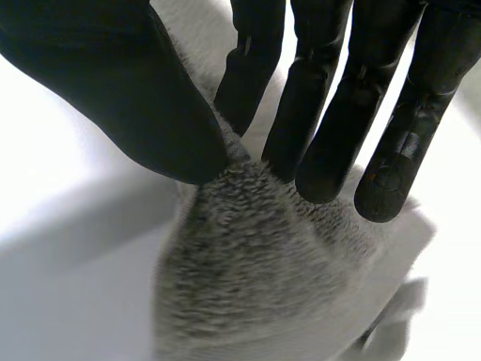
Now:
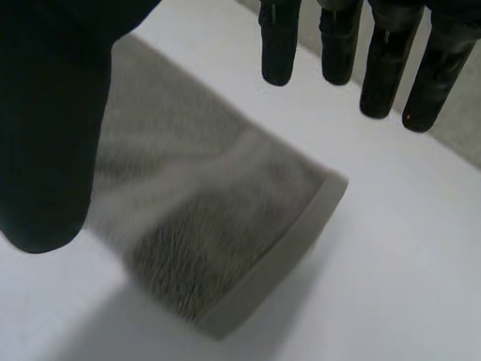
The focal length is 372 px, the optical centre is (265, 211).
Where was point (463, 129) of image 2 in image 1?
out of view
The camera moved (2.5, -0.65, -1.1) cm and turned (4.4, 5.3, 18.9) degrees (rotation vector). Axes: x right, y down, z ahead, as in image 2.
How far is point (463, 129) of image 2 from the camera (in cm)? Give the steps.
Match in image 1: out of view, so can't triangulate
Estimated depth ≈ 59.3 cm
